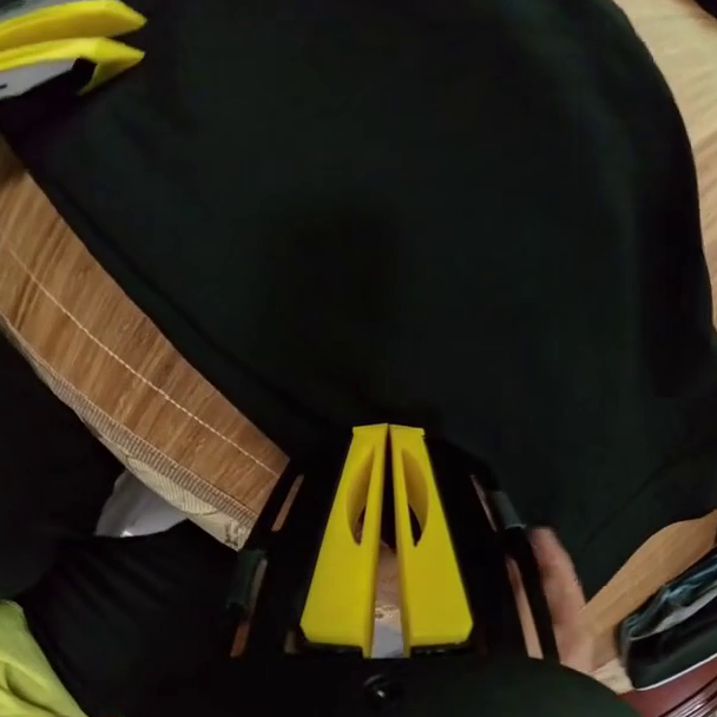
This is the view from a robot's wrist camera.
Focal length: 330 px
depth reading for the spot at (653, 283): 184 mm
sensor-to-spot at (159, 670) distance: 224 mm
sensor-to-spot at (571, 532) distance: 248 mm
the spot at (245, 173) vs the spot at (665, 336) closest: The spot at (245, 173)
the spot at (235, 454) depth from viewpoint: 226 mm
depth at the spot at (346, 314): 187 mm
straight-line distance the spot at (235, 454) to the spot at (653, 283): 333 mm
